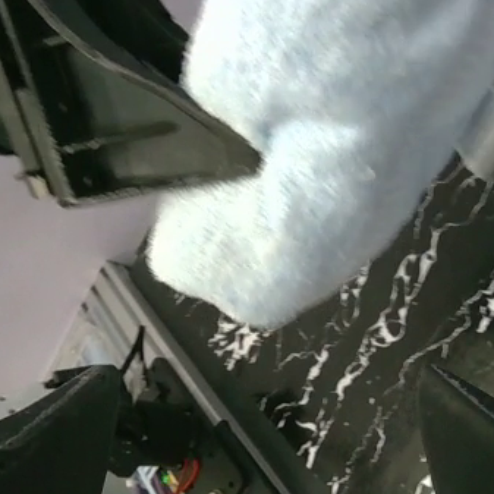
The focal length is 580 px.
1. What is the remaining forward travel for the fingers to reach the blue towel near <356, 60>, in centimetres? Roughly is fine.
Approximately 9cm.
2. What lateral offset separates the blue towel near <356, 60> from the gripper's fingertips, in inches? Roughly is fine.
I'd say 1in right.
